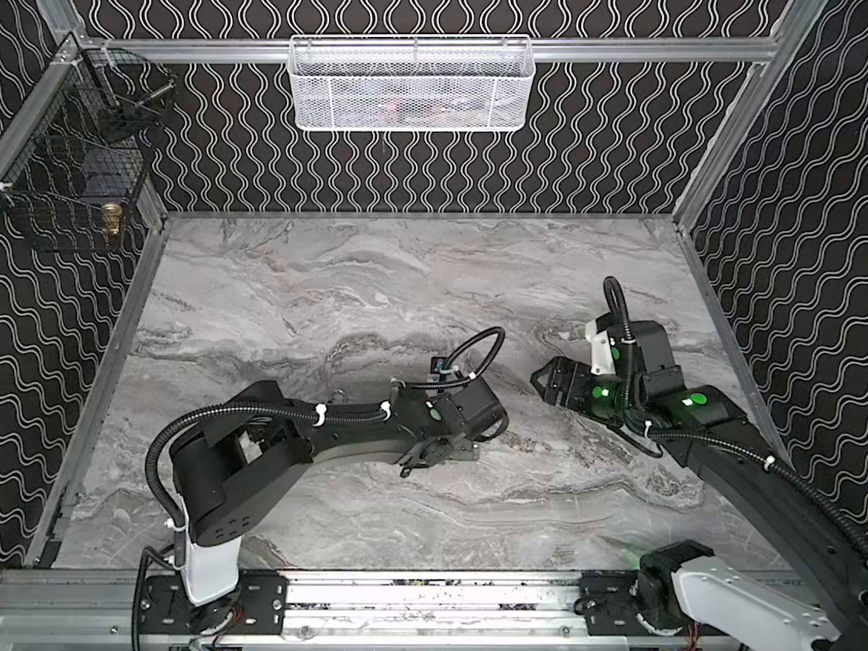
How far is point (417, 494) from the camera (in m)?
0.856
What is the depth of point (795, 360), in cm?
92.1
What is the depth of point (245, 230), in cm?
119.8
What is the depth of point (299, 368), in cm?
99.2
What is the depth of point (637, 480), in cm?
86.8
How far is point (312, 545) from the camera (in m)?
0.809
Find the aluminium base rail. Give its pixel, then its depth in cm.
(30, 608), 77.0 cm
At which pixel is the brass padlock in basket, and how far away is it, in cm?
(112, 212), 82.8 cm
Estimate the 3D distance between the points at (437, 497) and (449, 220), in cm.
59.2
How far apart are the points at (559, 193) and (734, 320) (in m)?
0.427
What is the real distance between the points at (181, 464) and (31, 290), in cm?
52.0
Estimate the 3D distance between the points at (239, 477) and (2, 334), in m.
0.528
